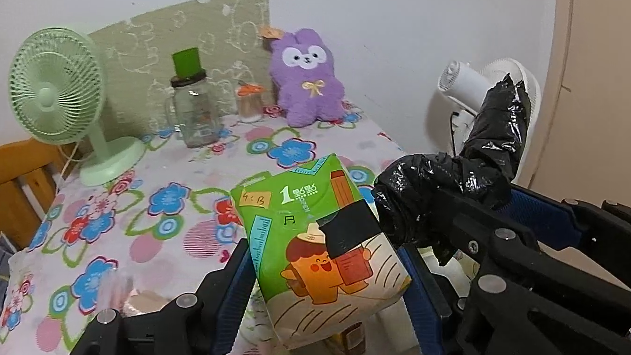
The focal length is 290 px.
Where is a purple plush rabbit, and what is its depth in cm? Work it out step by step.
Location: (307, 78)
Endpoints: (277, 87), (333, 71)
Apparent size = √((333 − 277)² + (87 − 71)²) = 58 px
Physical size ≈ 11.9 cm
Distance = focal length × physical size / apparent size = 290 × 11.9 / 58 = 59.5 cm
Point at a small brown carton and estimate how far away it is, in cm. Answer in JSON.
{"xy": [350, 343], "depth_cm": 16.8}
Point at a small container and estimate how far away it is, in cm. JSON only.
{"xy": [249, 101], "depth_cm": 57.1}
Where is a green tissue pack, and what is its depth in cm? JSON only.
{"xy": [322, 252], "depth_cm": 10.2}
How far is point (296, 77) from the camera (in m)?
0.542
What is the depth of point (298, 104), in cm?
54.5
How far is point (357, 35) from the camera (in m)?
0.645
